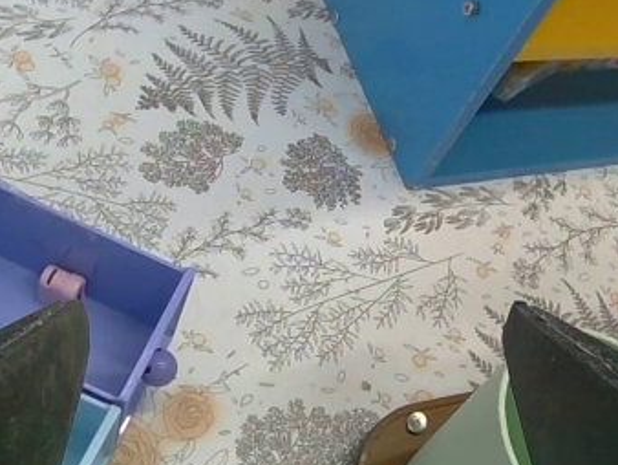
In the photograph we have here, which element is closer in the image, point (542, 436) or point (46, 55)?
point (542, 436)

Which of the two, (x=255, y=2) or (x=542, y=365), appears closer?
(x=542, y=365)

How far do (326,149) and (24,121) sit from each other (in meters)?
0.20

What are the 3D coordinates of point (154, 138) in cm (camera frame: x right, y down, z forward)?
(-10.2, -6.2, 47.5)

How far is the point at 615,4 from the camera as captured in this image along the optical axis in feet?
1.48

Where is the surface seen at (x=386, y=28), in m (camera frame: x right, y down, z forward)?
(0.055, -0.144, 0.508)

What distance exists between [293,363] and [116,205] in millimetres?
145

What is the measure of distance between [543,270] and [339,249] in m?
0.15

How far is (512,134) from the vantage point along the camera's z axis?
0.56 m

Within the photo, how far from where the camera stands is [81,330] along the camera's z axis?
14.7 cm

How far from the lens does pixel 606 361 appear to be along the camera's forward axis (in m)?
0.11

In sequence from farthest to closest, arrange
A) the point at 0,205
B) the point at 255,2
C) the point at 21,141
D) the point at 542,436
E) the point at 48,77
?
1. the point at 255,2
2. the point at 48,77
3. the point at 21,141
4. the point at 0,205
5. the point at 542,436

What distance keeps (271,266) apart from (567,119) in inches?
11.59

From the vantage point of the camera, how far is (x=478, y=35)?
41.8 centimetres

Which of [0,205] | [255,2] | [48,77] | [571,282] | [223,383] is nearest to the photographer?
[0,205]

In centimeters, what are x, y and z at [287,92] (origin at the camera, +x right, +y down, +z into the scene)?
(-1.6, -10.3, 52.9)

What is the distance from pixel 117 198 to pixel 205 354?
11.4cm

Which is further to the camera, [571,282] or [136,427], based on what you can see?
[571,282]

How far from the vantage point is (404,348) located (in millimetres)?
447

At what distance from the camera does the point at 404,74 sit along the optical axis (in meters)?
0.49

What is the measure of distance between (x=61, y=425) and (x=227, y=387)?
27.3cm

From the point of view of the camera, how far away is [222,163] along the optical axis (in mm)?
480

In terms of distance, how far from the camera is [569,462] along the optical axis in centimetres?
11.6
